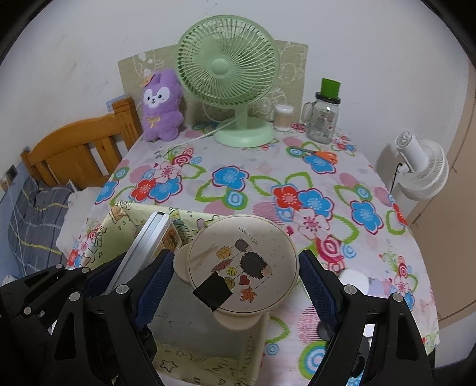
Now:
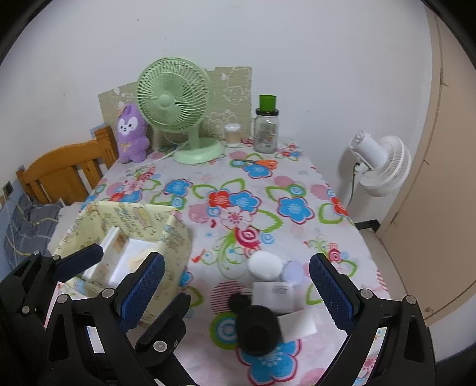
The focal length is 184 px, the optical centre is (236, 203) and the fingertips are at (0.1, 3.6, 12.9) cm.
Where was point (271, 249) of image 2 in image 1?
[354, 265]
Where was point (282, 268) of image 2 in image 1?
[369, 288]
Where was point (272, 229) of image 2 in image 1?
[350, 239]
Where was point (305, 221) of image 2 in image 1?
[377, 230]
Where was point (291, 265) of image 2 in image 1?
[375, 284]
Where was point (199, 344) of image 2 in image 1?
[285, 380]
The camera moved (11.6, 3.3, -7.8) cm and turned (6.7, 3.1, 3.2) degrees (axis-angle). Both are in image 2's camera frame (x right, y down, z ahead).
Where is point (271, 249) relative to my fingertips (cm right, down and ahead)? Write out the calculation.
Same point in image 1: (354, 265)
Lens distortion: too large to triangulate
Depth by eye ≈ 30.6 cm
Right of the camera ≈ 6.0 cm
Down from the camera ≈ 8.0 cm
Offset = (right, down, depth) − fingertips = (6.0, 8.0, 30.6) − (0.1, 3.6, 12.9) = (5.9, 4.4, 17.7) cm
Between the fingers? no
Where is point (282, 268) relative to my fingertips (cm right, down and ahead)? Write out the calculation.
Same point in image 1: (369, 288)
Lens distortion: too large to triangulate
Depth by eye ≈ 26.8 cm
Right of the camera ≈ 7.3 cm
Down from the camera ≈ 10.3 cm
Offset = (right, down, depth) − fingertips = (7.3, 10.3, 26.8) − (0.1, 3.6, 12.9) = (7.2, 6.7, 13.9) cm
Between the fingers? no
